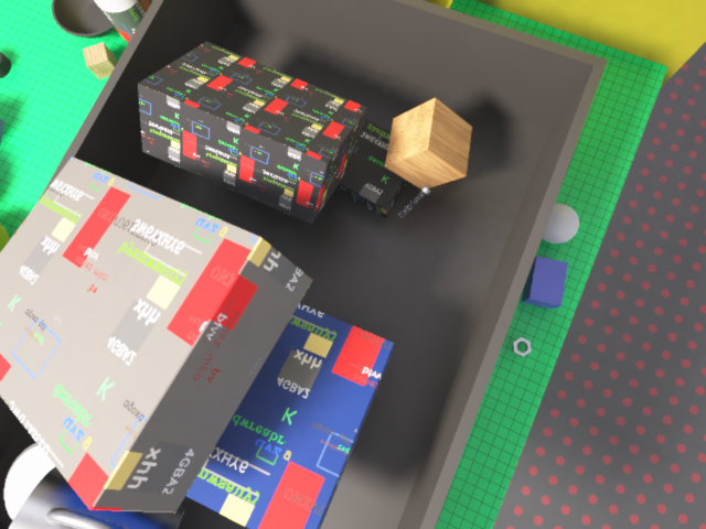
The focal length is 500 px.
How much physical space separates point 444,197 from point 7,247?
402 mm

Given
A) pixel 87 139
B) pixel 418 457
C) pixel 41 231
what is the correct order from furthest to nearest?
1. pixel 418 457
2. pixel 87 139
3. pixel 41 231

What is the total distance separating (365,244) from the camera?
520mm

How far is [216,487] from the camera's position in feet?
1.131

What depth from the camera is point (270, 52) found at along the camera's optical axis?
1.892 ft

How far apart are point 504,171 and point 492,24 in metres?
0.150

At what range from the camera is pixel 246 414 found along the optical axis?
0.369 meters

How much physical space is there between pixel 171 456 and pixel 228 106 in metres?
0.268

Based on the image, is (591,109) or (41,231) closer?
(41,231)

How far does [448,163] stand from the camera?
0.444m

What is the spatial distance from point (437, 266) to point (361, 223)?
9.1cm

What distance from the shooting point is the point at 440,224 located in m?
0.520

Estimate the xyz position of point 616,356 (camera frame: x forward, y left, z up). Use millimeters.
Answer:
(1377, -727, -254)

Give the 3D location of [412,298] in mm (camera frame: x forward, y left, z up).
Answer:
(505, -60, -34)

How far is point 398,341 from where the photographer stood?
0.497 meters

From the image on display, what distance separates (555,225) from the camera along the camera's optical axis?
0.478m

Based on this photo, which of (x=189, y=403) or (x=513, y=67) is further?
(x=513, y=67)
